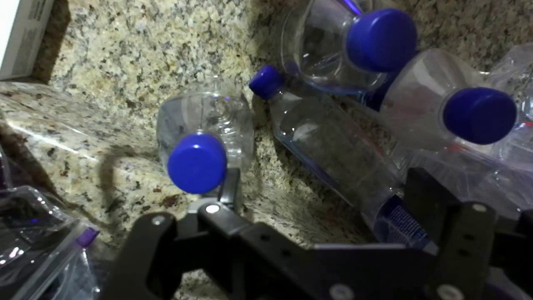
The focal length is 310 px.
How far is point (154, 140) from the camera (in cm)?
30.3
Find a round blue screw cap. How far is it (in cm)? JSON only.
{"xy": [480, 113], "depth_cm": 15.4}
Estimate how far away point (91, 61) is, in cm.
30.0
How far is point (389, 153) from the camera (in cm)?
35.4
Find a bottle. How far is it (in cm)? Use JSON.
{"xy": [198, 158], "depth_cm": 14.1}
